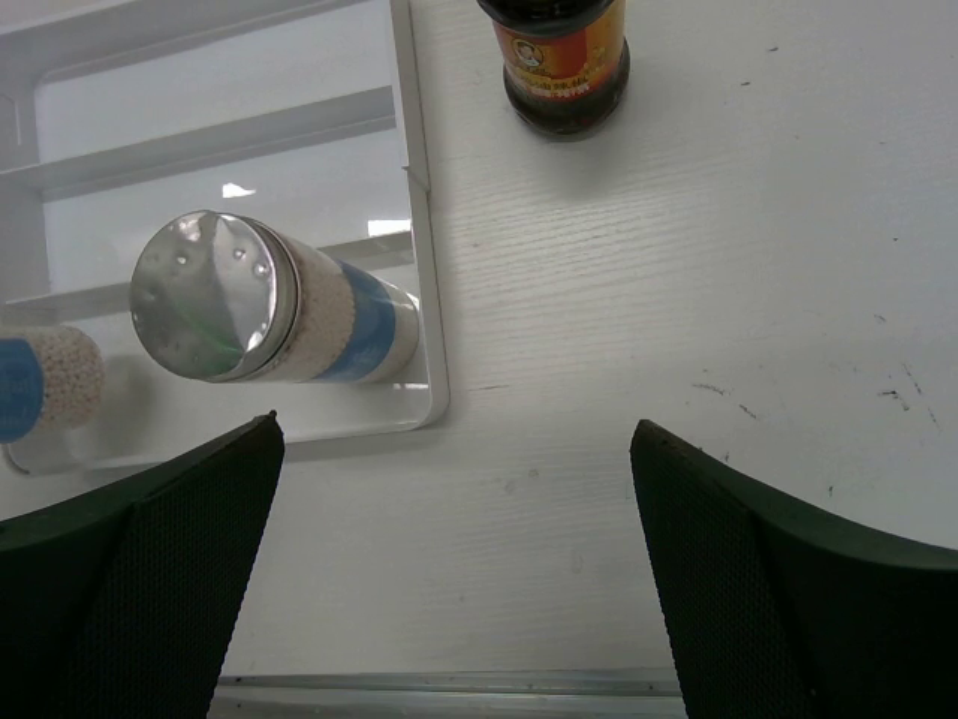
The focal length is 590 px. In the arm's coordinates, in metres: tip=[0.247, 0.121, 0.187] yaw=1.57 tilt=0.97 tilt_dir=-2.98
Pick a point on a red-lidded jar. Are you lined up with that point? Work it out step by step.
Red-lidded jar: pixel (563, 45)
Going straight down, the gripper lands at: (542, 420)
Offset right in the picture ≈ 0.020 m
Offset up in the picture ≈ 0.156 m
Picture right, in the arm's axes = (cos(yaw), sin(yaw)) = (cos(1.57), sin(1.57)) = (0.001, 1.000)
Picture up, in the arm's axes = (-sin(yaw), cos(yaw)) = (-1.000, 0.001)
Move = offset right × picture right + offset up × picture up = 0.020 × (0.001, 1.000) + 0.156 × (-1.000, 0.001) = (-0.156, 0.020) m
Target = tip + move = (0.247, 0.121) + (-0.156, 0.020) = (0.091, 0.141) m
Distance to move = √((-0.156)² + 0.020²) = 0.157 m
Lined up (within 0.02 m)? 0.157 ≥ 0.02, so no
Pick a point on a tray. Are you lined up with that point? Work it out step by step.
Tray: pixel (151, 111)
Going straight down, the gripper lands at: (542, 420)
Offset right in the picture ≈ -0.249 m
Offset up in the picture ≈ 0.194 m
Picture right, in the arm's axes = (cos(yaw), sin(yaw)) = (cos(1.57), sin(1.57)) = (0.001, 1.000)
Picture up, in the arm's axes = (-sin(yaw), cos(yaw)) = (-1.000, 0.001)
Move = offset right × picture right + offset up × picture up = -0.249 × (0.001, 1.000) + 0.194 × (-1.000, 0.001) = (-0.194, -0.249) m
Target = tip + move = (0.247, 0.121) + (-0.194, -0.249) = (0.053, -0.128) m
Distance to move = √((-0.194)² + (-0.249)²) = 0.316 m
Lined up (within 0.02 m)? 0.316 ≥ 0.02, so no
